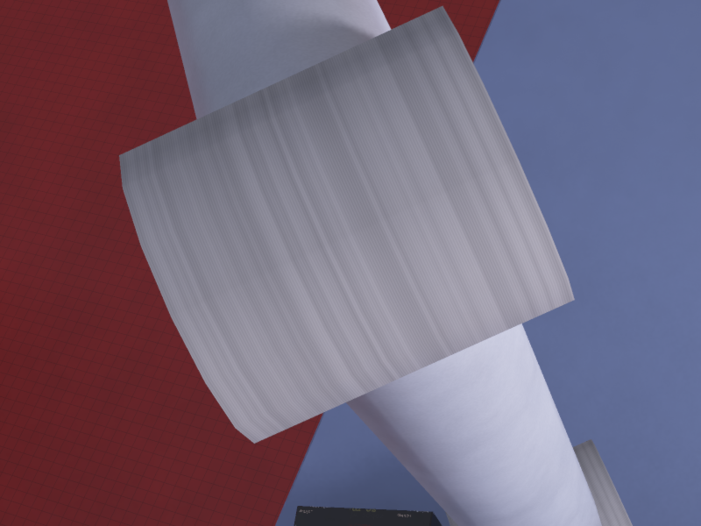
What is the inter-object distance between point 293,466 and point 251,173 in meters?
1.75

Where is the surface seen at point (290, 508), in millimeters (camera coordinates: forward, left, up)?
(1068, 37, -150)

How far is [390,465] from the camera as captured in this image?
1.06 metres

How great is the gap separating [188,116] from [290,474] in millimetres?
581

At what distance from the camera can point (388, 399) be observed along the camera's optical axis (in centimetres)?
43.5

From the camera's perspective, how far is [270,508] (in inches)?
81.41

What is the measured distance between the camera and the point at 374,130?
357mm

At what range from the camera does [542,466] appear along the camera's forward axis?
0.58 metres

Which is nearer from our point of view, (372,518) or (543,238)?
(543,238)

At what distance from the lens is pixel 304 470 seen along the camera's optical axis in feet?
3.54

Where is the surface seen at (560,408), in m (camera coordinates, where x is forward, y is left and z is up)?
(1.050, -0.127, -0.088)

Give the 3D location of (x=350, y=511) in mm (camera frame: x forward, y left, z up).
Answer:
(1024, 0, -146)

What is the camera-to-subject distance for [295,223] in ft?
1.17

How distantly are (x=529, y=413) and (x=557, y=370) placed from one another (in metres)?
0.55

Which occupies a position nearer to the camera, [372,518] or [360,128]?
[360,128]

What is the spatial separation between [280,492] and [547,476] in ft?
4.92

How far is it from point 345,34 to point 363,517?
0.64m

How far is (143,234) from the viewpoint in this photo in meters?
0.36

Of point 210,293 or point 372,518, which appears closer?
point 210,293

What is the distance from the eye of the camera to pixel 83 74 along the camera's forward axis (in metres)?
2.50

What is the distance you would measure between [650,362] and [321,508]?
216mm
